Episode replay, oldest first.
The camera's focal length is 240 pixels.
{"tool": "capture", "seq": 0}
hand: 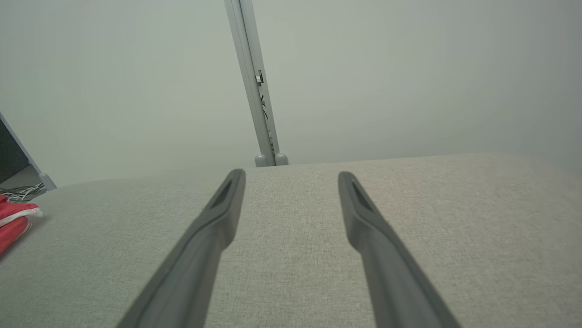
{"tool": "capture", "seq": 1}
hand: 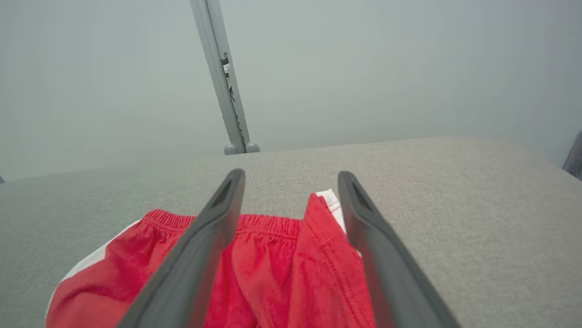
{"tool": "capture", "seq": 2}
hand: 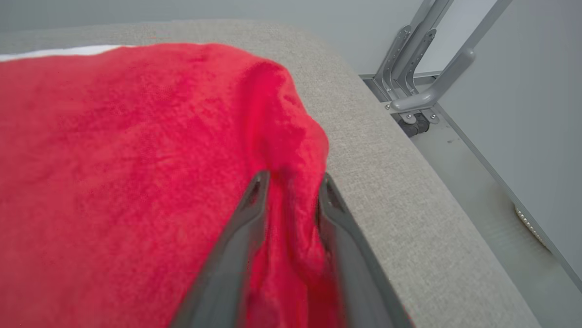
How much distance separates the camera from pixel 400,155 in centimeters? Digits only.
18.7
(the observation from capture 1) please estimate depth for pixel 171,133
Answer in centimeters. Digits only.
71.5
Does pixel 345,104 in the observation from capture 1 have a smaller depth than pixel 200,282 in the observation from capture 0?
no
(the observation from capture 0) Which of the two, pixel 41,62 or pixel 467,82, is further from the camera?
pixel 41,62
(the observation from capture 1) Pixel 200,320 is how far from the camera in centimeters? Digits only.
6.3
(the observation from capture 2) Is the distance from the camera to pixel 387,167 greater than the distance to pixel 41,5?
no
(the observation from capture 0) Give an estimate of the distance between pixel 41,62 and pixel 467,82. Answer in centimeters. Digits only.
122.6
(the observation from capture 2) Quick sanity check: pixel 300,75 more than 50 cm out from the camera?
no
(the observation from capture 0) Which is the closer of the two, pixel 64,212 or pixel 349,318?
pixel 349,318
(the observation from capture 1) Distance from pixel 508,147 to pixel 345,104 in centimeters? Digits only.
37.5
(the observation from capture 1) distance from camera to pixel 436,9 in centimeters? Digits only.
50.9
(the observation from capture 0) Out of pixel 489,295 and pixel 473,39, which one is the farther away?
pixel 473,39
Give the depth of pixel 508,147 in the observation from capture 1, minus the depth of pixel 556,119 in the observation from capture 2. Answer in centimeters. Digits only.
-5.9
